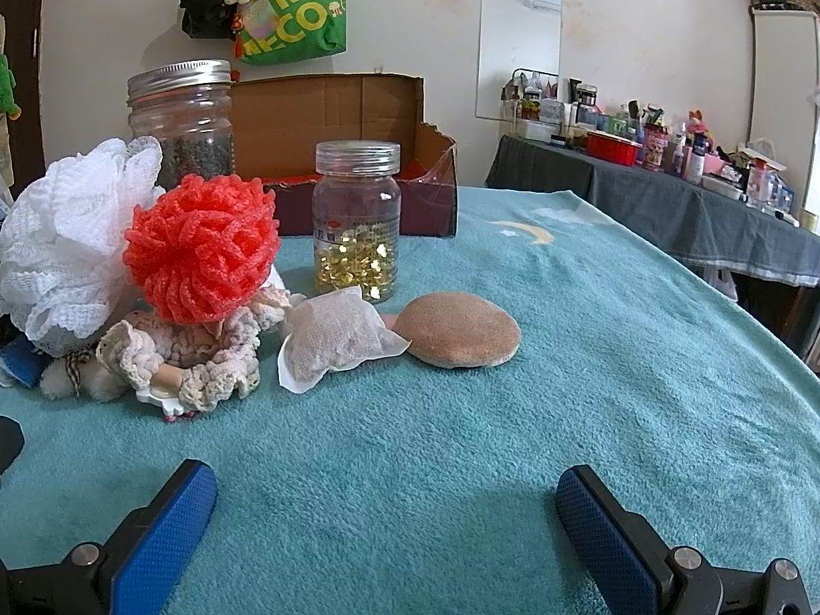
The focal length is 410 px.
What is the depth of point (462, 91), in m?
1.180
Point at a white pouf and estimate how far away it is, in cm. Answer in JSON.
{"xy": [67, 252], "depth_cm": 10.7}
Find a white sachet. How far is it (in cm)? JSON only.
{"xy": [337, 339], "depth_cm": 15.3}
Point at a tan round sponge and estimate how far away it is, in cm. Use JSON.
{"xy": [458, 339], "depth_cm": 16.2}
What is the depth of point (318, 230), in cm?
19.7
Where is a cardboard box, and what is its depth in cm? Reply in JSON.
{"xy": [335, 124], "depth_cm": 47.4}
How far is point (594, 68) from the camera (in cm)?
109.3
